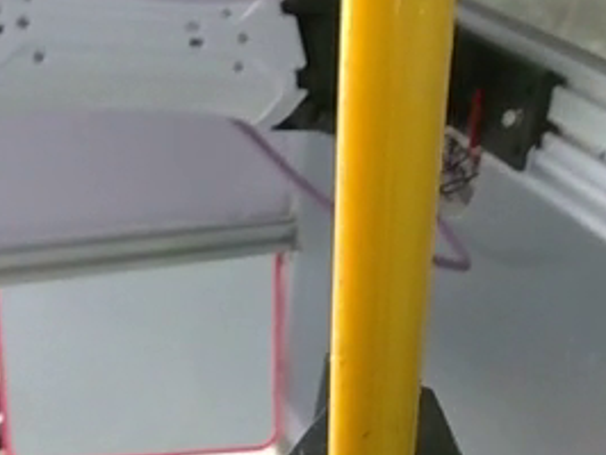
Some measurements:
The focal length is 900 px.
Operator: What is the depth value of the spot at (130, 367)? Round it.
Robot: approximately 99 cm
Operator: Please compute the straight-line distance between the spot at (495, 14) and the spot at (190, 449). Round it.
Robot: approximately 65 cm
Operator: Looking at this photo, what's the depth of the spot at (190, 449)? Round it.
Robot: approximately 105 cm
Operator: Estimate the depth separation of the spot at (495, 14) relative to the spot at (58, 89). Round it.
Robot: approximately 12 cm
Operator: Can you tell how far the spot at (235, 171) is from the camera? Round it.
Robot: approximately 92 cm
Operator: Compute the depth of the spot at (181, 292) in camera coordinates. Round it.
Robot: approximately 97 cm
